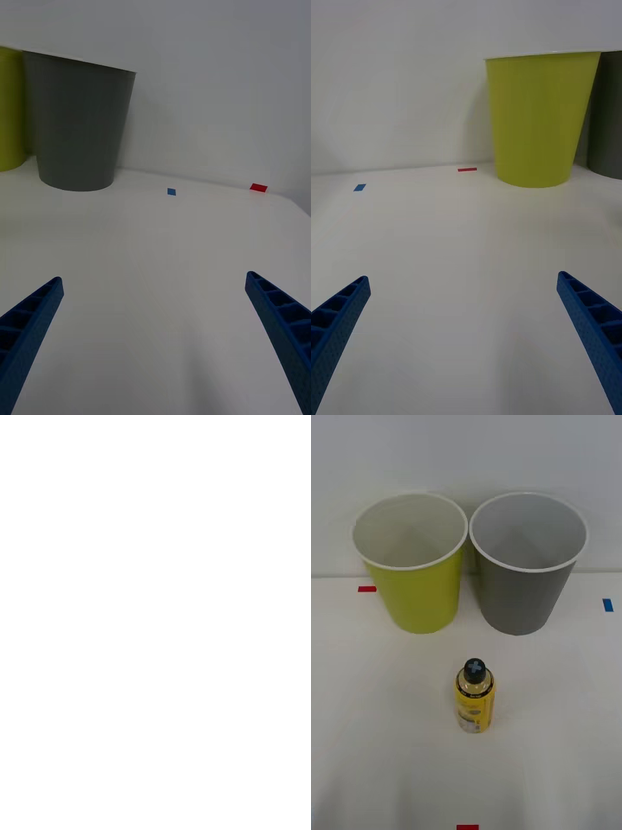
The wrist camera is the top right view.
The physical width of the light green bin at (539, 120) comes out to 17 centimetres.
